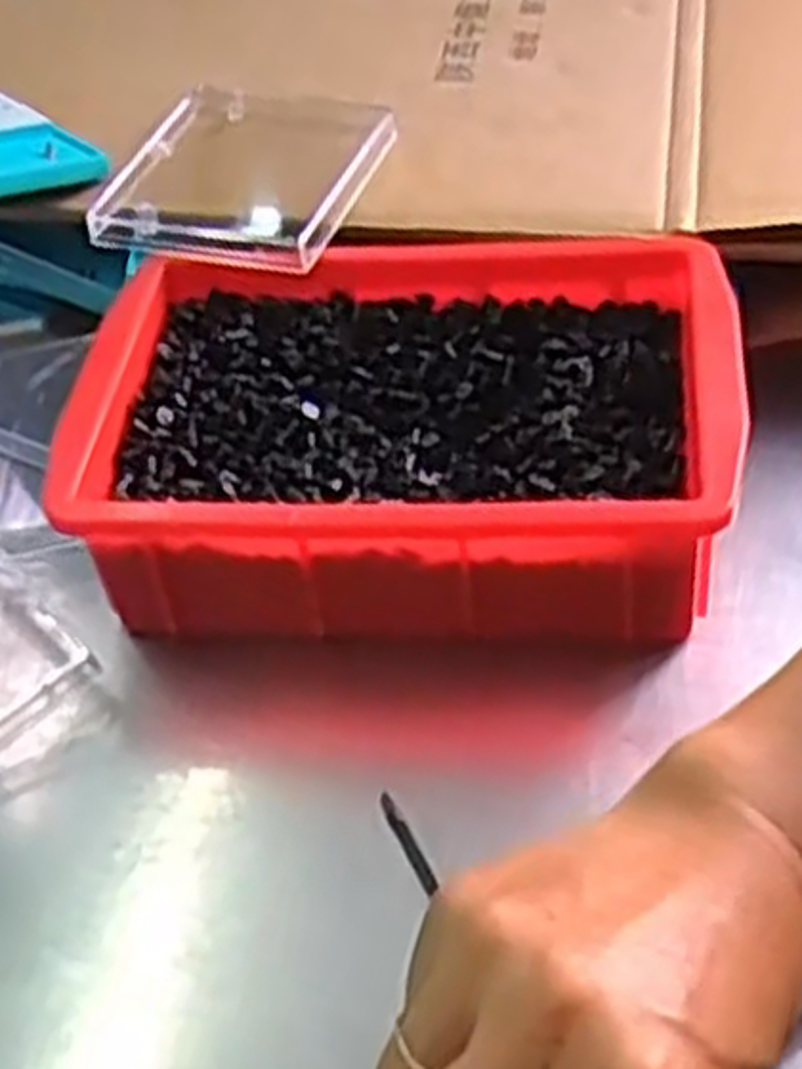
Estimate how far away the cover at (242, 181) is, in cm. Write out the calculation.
Endpoints: (90, 243), (393, 114)
True size ≈ 12.2 cm
Size in the image = sqrt((393 - 90)^2 + (243 - 114)^2) = 329 px
Focal length ≈ 1390 px
Distance from the camera = focal length * true size / size in the image = 1390 * 12.2 / 329 = 51.5 cm
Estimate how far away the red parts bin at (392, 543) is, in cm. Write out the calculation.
Endpoints: (50, 450), (747, 450)
True size ≈ 22.9 cm
Size in the image = 747 - 50 = 697 px
Distance from the camera = focal length * true size / size in the image = 1390 * 22.9 / 697 = 45.7 cm
